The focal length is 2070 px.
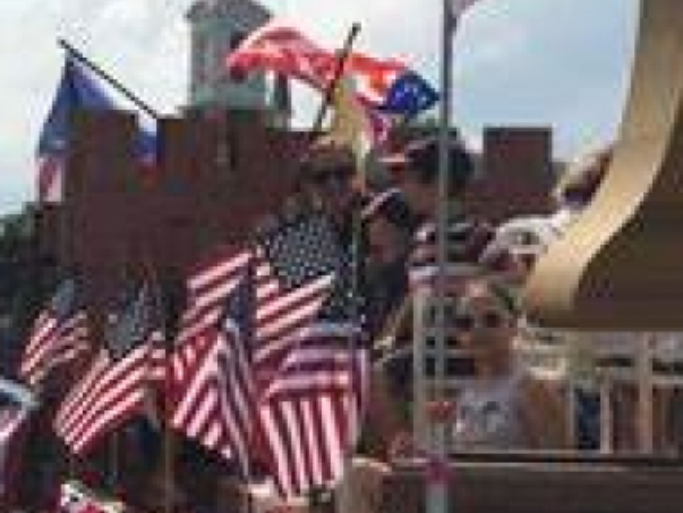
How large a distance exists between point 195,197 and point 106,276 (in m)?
0.55

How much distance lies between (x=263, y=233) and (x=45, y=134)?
18.2 feet

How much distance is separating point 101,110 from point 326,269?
330 cm

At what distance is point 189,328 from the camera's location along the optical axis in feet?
22.4

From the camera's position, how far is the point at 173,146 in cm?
892

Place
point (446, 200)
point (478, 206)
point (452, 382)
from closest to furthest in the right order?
point (446, 200) < point (452, 382) < point (478, 206)

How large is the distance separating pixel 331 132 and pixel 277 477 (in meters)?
6.18

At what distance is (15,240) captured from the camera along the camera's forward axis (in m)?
11.4

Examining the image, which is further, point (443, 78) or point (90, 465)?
point (90, 465)

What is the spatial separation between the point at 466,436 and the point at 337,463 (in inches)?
19.6

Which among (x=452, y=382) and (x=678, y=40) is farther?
(x=452, y=382)

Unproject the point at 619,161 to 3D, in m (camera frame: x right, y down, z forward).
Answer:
(0.59, -0.20, 4.36)

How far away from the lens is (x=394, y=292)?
6377 mm

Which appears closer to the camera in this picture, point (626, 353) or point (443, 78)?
point (443, 78)

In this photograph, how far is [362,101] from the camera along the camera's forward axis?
44.8 ft

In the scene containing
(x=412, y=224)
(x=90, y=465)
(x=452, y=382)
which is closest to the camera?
(x=452, y=382)

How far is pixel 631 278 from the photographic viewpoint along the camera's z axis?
4.06 metres

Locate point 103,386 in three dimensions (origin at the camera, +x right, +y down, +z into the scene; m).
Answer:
(-0.84, 0.46, 7.36)

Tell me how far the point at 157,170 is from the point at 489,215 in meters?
2.15

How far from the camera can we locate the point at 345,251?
5896 millimetres

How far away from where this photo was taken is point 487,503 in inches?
159

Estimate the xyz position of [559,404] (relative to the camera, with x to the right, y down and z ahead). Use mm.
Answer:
(638, 431, 6031)

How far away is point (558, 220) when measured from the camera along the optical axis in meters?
6.63
